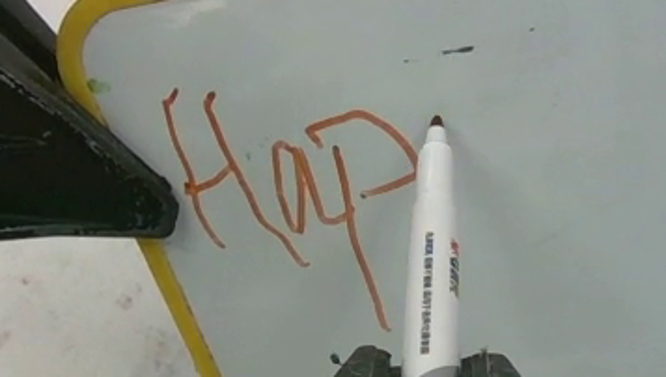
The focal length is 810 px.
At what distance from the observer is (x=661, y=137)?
0.613 ft

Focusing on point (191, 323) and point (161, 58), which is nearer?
point (161, 58)

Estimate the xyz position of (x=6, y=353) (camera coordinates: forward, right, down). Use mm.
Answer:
(410, -156, 81)

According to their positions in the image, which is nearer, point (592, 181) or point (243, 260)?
point (592, 181)

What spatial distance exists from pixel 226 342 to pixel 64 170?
2.61 inches

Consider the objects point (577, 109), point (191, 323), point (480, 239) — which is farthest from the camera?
point (191, 323)

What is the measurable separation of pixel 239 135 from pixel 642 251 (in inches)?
4.19

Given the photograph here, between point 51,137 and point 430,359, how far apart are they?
11.4cm

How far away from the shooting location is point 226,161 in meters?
0.208

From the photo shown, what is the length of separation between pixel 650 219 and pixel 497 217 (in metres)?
0.039

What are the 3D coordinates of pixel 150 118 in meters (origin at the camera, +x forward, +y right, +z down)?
(0.206, -0.043, -0.016)

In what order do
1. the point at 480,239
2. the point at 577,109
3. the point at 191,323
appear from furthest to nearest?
the point at 191,323 > the point at 480,239 > the point at 577,109

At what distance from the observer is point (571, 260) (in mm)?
207

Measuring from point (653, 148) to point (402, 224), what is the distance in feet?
0.214

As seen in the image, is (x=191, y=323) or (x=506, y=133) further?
(x=191, y=323)

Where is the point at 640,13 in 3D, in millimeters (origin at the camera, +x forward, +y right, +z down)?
(174, 67, -38)

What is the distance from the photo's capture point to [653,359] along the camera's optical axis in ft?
0.718

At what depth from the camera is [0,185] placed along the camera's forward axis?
20.2 cm

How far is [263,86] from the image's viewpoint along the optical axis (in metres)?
0.196

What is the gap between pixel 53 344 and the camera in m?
0.405

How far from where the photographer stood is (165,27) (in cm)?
19.4

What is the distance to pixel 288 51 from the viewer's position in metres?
0.191
